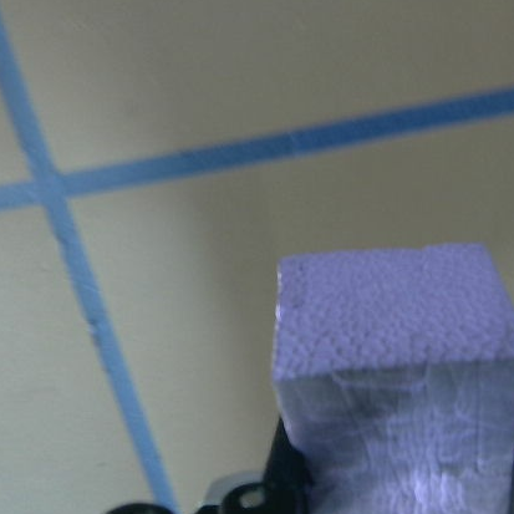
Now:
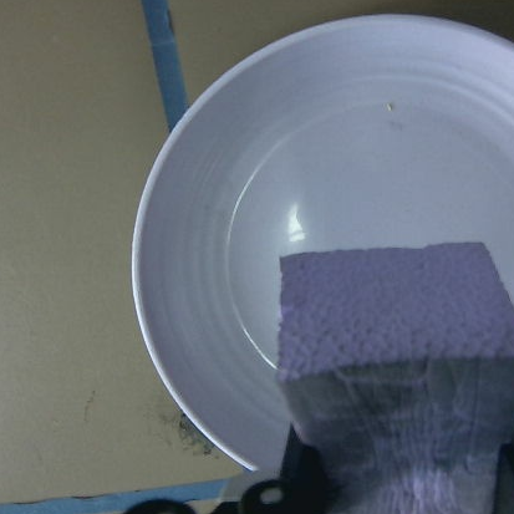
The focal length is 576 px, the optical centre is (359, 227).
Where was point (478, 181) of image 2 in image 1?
out of view
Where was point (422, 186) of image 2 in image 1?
out of view
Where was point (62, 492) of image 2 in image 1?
out of view
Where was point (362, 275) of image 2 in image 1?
moved
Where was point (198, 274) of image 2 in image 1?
out of view
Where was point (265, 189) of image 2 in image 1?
out of view
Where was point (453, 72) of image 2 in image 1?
out of view
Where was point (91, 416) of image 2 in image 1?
out of view
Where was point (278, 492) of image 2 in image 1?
on the gripper
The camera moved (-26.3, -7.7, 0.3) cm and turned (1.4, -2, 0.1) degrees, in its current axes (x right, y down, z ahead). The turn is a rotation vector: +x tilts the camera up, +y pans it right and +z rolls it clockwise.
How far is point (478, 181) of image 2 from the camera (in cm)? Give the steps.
Match in image 1: out of view, so can't triangulate
Depth by eye ≈ 23.9 cm
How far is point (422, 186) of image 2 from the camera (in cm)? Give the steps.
Match in image 1: out of view, so can't triangulate
Depth by eye ≈ 24.0 cm
